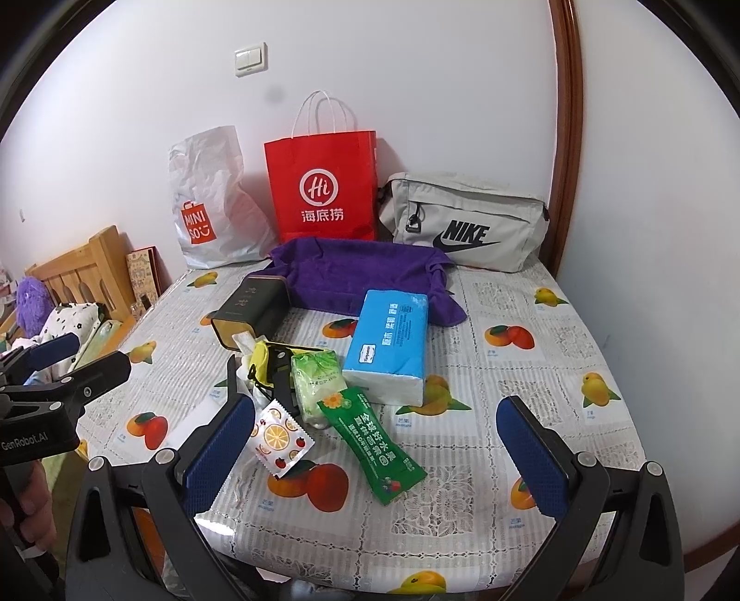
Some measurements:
Question: In a camera frame with z pointing forward, is the z-offset from the Nike pouch located at (484, 226) to the long green snack packet located at (391, 472) negative or positive?
(A) negative
(B) positive
Answer: (A)

Question: Does the Nike pouch located at (484, 226) need a bigger clear spot on the shelf than the blue tissue pack located at (384, 362) before the robot sets it down?
(A) no
(B) yes
Answer: (B)

Question: To find the Nike pouch located at (484, 226) in a copy of this photo flipped top-to-bottom, should you look on the right or left?
(A) right
(B) left
Answer: (A)

Question: If the rule is 'grab the blue tissue pack located at (384, 362) unless it is farther from the camera than the Nike pouch located at (484, 226)', should the blue tissue pack located at (384, 362) be grabbed?
(A) no
(B) yes
Answer: (B)

Question: Would the claim that the blue tissue pack located at (384, 362) is larger than the Nike pouch located at (484, 226) be incorrect for the real objects?
(A) yes
(B) no
Answer: (A)

